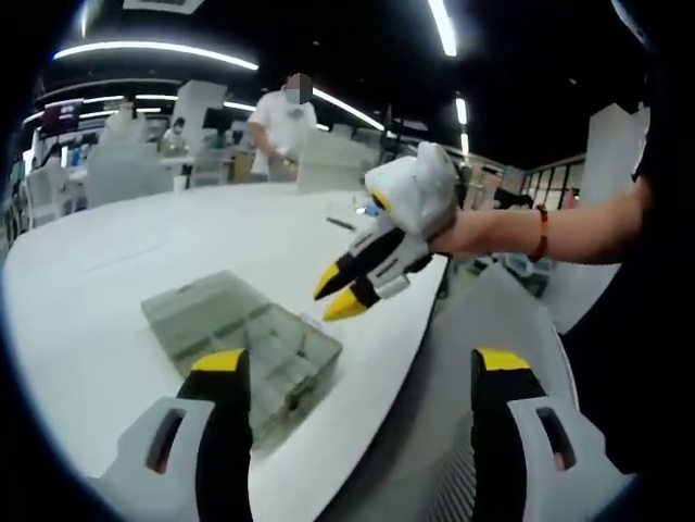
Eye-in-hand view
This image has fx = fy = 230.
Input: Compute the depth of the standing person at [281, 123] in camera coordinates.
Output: 53.3 inches
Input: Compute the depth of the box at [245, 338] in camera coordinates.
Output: 10.1 inches
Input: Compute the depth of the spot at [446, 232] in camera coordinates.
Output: 8.6 inches
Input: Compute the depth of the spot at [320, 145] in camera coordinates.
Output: 46.5 inches
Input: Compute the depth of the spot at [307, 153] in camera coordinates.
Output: 44.2 inches
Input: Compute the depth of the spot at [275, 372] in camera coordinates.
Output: 9.4 inches
